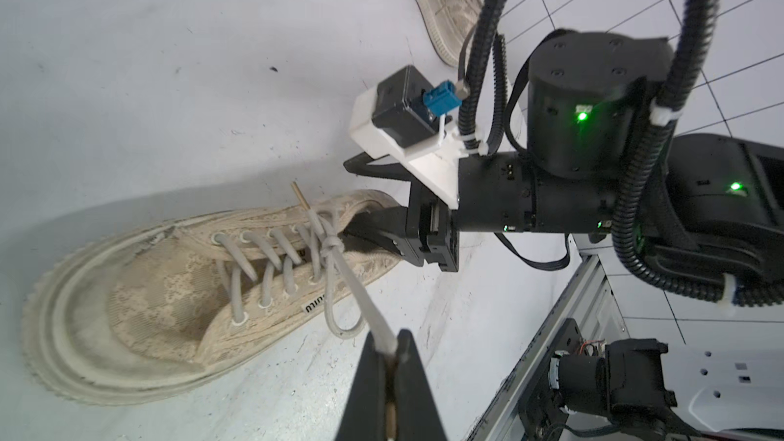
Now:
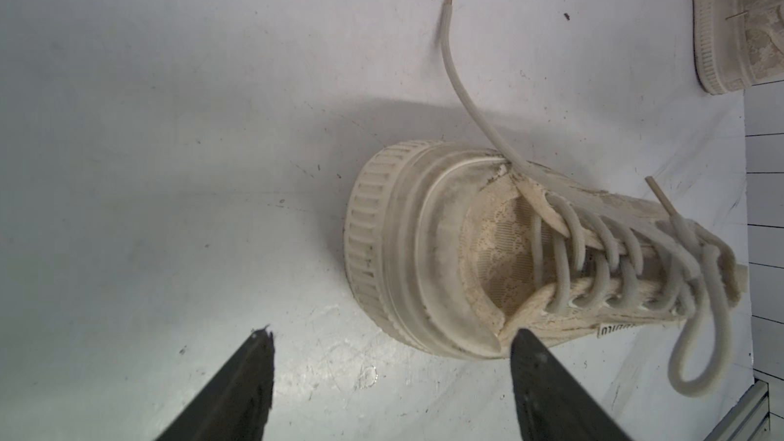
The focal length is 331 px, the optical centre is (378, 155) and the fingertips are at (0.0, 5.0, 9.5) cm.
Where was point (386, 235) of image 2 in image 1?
[29, 339]
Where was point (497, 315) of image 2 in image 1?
[184, 347]
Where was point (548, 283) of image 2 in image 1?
[226, 303]
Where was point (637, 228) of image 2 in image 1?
[289, 230]
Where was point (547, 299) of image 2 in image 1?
[229, 315]
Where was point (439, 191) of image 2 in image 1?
[73, 285]
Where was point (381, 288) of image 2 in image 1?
[46, 378]
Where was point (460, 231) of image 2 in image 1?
[107, 305]
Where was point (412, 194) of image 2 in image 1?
[47, 299]
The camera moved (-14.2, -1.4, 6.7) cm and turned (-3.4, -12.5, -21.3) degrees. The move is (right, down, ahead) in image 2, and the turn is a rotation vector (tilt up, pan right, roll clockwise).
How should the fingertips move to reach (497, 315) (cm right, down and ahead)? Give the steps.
In image 1: (184, 347)
Lens distortion: small
With the camera's turn undone = (184, 347) rotated by (3.4, 12.5, 21.3) degrees = (229, 244)
Disparity in x = 229 − 497 = -268 px
Pixels from centre = 229 − 378 = -149 px
Depth = (focal length × move right − pixels from centre × move ahead) ÷ disparity = (331 × (-14.2) − (-149) × 6.7) ÷ (-268) = (-4700.2 − (-998.3)) ÷ (-268) = -3701.9 ÷ (-268) = 13.8 cm
Right of the camera ≈ 5.0 cm
Down from the camera ≈ 6.3 cm
From the fingertips = (right, down, depth) − fingertips = (5.0, 6.3, 13.8) − (0.0, 5.0, 9.5) = (5.0, 1.3, 4.3) cm
Between the fingers? no
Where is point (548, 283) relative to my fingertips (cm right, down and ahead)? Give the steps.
In image 1: (226, 303)
Lens distortion: small
With the camera's turn undone = (226, 303) rotated by (3.4, 12.5, 21.3) degrees = (273, 224)
Disparity in x = 273 − 548 = -275 px
Pixels from centre = 273 − 378 = -105 px
Depth = (focal length × move right − pixels from centre × move ahead) ÷ disparity = (331 × (-14.2) − (-105) × 6.7) ÷ (-275) = (-4700.2 − (-703.5)) ÷ (-275) = -3996.7 ÷ (-275) = 14.5 cm
Right of the camera ≈ 7.4 cm
Down from the camera ≈ 5.2 cm
From the fingertips = (right, down, depth) − fingertips = (7.4, 5.2, 14.5) − (0.0, 5.0, 9.5) = (7.4, 0.2, 5.0) cm
Between the fingers? no
